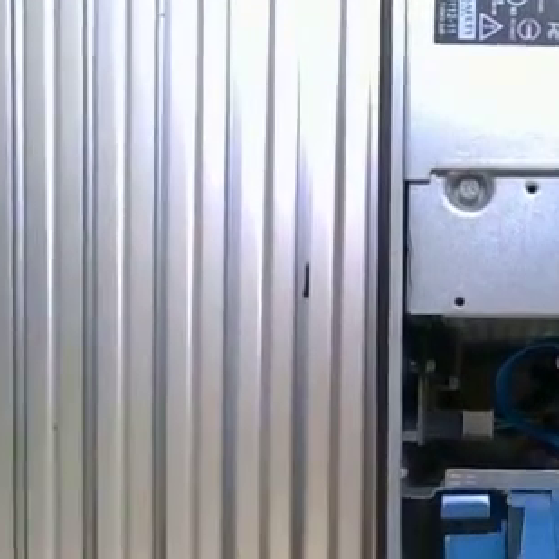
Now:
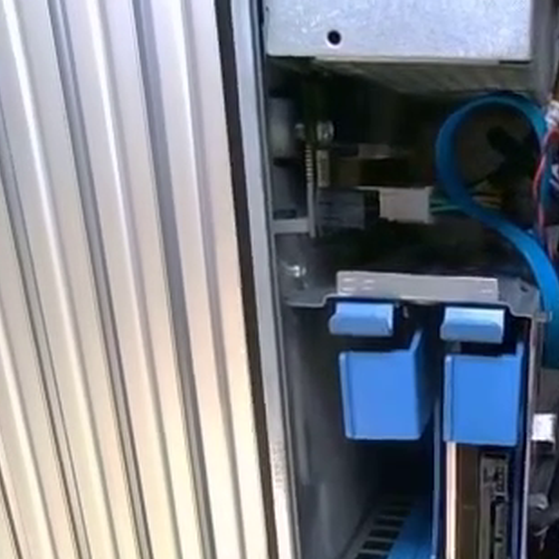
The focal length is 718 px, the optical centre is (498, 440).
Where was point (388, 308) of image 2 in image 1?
[486, 497]
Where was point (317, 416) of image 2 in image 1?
out of view
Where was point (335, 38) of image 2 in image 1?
[460, 302]
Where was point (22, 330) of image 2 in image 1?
[76, 552]
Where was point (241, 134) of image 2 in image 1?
[386, 367]
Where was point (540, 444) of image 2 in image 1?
out of view
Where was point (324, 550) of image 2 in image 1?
out of view
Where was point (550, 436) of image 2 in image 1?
out of view
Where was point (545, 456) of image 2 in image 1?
out of view
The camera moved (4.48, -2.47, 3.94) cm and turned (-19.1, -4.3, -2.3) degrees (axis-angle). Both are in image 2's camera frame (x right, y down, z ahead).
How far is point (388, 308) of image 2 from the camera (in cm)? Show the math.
In image 1: (486, 497)
Lens distortion: small
Without the rotation = (486, 497) rotated by (19.1, 4.3, 2.3) degrees = (543, 254)
Shift in x = 543 − 388 = 155 px
Pixels from centre = 543 − 498 = 45 px
Depth = (focal length × move right − pixels from centre × move ahead) / shift = (718 × 4.48 − 45 × 3.94) / 155 = (3216.64 − 177.3) / 155 = 3039.34 / 155 = 19.6 cm
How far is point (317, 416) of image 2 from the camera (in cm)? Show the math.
In image 1: out of view, so can't triangulate
Estimated depth ≈ 23.4 cm
